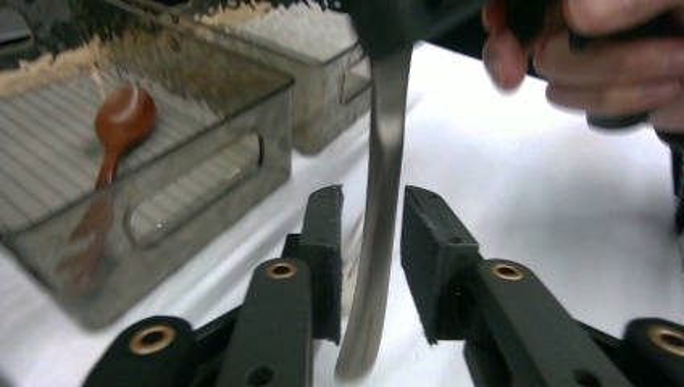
Which is farther from the spot the photo was taken from, pixel (75, 352) or pixel (333, 78)?
pixel (333, 78)

How far from the camera would you say pixel (497, 162) is in centimeters?
30.0

What depth does the camera see pixel (652, 57) at in centimeters?
13.8

Please tell me the depth of pixel (538, 97) as seen from the camera. (Unit: centimeters)
39.2

